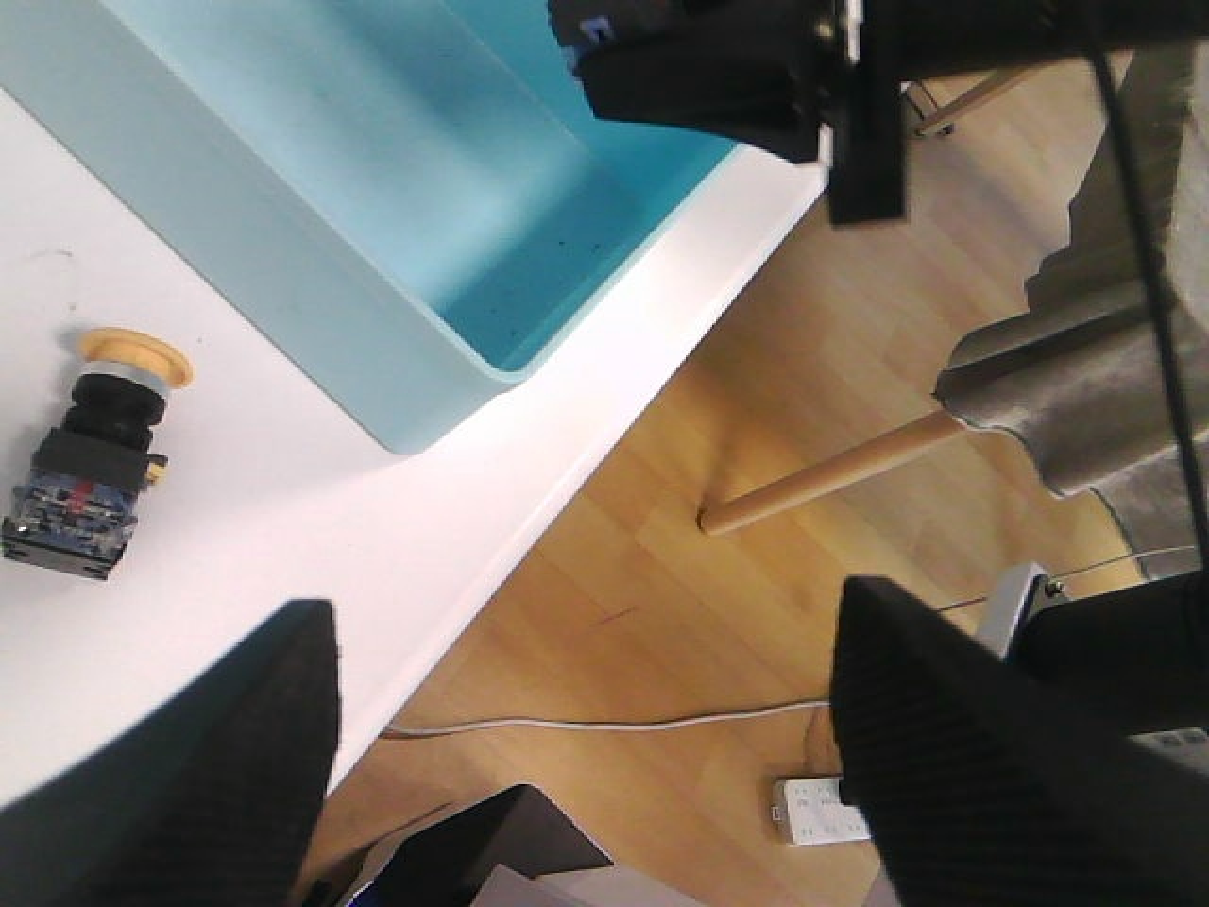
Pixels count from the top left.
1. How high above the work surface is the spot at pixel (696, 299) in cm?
0.0 cm
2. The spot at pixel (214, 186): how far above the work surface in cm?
6.3 cm
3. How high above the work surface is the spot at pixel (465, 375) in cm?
9.4 cm
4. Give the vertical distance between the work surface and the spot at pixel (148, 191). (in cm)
2.4 cm
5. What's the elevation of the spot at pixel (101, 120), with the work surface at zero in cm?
3.8 cm
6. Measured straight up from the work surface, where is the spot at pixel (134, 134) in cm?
4.9 cm
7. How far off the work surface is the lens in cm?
35.0 cm
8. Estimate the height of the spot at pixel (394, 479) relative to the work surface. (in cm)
0.0 cm
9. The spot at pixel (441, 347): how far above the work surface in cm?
9.7 cm
